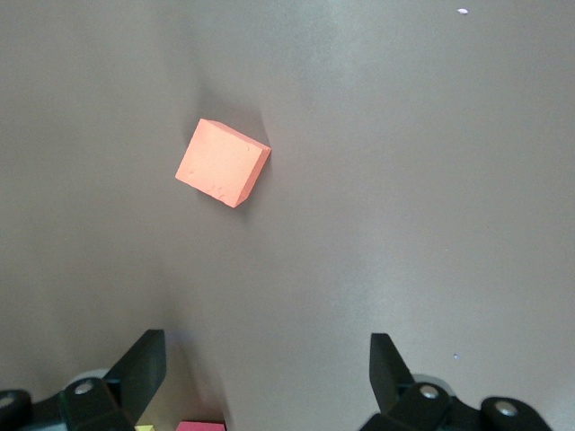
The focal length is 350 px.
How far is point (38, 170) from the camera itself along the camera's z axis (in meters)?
0.39

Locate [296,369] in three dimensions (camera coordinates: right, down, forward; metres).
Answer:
(0.007, 0.183, 0.424)

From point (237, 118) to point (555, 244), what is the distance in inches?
13.99

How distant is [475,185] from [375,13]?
0.19m

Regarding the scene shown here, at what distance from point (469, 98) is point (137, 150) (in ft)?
1.13

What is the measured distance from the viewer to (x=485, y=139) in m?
0.34

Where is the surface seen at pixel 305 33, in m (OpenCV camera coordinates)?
(0.014, -0.179, 0.334)

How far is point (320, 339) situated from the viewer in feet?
1.35

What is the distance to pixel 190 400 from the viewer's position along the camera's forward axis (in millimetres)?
449

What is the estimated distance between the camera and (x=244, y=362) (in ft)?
1.40

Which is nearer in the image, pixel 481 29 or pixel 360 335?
pixel 481 29

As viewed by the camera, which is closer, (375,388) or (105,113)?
(375,388)

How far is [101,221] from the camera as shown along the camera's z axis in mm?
401

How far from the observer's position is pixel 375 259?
381mm

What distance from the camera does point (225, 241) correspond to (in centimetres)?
39.2

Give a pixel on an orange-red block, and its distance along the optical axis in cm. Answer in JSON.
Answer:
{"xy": [222, 162], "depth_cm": 31.2}

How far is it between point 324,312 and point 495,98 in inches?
11.14

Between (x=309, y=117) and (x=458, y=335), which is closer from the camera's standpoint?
(x=309, y=117)
